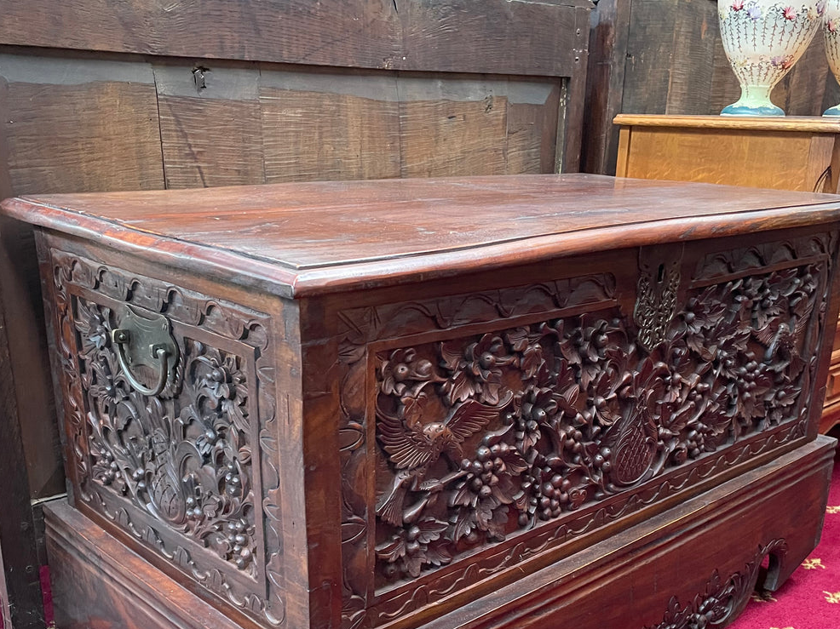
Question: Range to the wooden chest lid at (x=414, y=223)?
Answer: 5.0 ft.

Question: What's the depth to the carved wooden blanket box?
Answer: 4.8 ft.

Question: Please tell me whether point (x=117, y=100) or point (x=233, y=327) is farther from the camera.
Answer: Point (x=117, y=100).

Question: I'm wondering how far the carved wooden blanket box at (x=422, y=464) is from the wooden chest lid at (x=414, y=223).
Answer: 1.0 ft.

